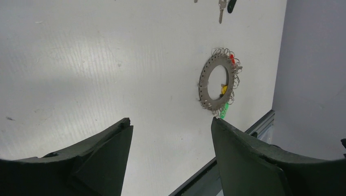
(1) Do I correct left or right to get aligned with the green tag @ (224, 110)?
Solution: right
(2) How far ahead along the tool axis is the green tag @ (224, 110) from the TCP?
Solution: 0.213 metres
